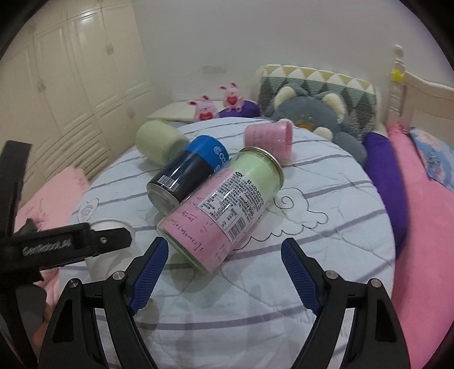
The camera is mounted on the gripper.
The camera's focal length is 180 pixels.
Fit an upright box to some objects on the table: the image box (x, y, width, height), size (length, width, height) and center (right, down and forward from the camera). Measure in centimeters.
pink and green can: [157, 147, 127, 126]; [13.0, 4.9, 6.2]; [0.7, 2.6, 16.9] cm

